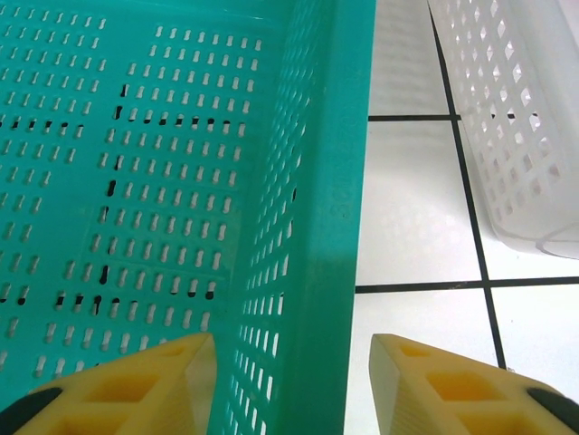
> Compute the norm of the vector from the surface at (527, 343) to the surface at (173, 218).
about 19.4 centimeters
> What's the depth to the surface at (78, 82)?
about 20.7 centimeters
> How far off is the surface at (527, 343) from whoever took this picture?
about 18.0 centimeters
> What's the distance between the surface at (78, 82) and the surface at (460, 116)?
about 22.8 centimeters
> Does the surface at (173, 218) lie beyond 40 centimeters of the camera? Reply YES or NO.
NO
